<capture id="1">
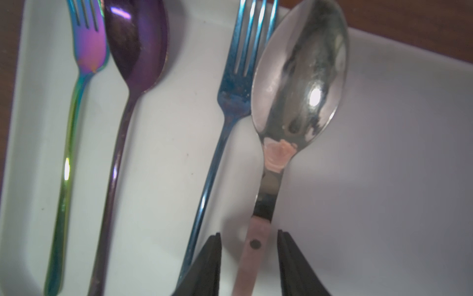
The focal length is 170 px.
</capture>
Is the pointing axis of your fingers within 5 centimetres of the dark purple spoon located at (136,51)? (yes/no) No.
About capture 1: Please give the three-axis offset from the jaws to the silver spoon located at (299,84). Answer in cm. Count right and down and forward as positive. [2.7, -7.8, 2.1]
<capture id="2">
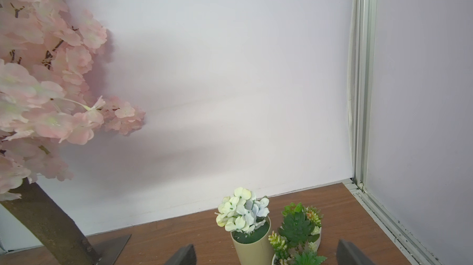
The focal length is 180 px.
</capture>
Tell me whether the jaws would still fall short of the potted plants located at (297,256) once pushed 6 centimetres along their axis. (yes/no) Yes.
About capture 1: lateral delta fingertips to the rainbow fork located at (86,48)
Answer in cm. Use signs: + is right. -9.5
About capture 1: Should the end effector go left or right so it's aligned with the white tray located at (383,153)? right
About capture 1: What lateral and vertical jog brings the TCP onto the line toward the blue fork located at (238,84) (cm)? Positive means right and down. [-0.3, -7.7]
